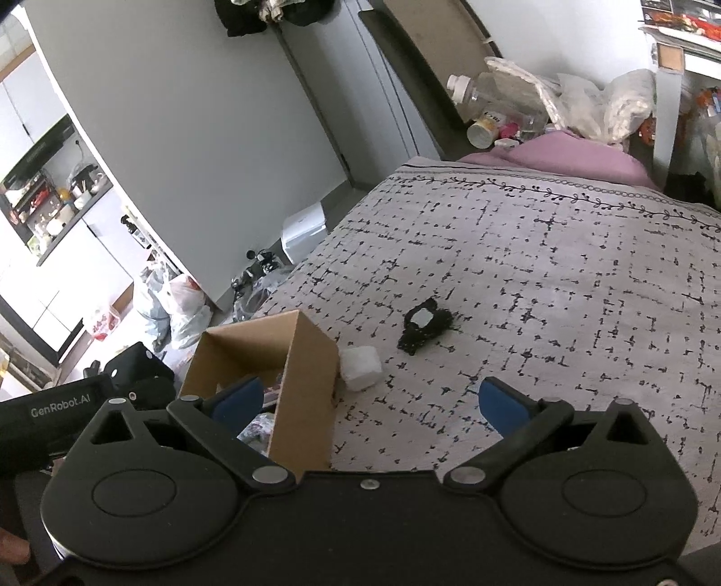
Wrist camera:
[request] Please estimate how far the white foam block at pixel (361, 368) lies from the bedspread at pixel (563, 293). Use inches.
[reply] approx. 9.1 inches
[request] Find the depth of the spot at (539, 432). Use inches.
[reply] approx. 2.7 inches
[request] What is the distance between the camera and the bedspread at pixel (563, 293)? Use inches.
[reply] approx. 12.6 inches
[request] Nearer to camera: the white foam block at pixel (361, 368), or the spot at (438, 436)?
[reply] the spot at (438, 436)
[request] Give the depth of the spot at (141, 261) relative to the camera. Use inches.
[reply] approx. 78.5 inches
[request] How far is the spot at (539, 432) to the spot at (141, 261)? Use inches.
[reply] approx. 101.2 inches
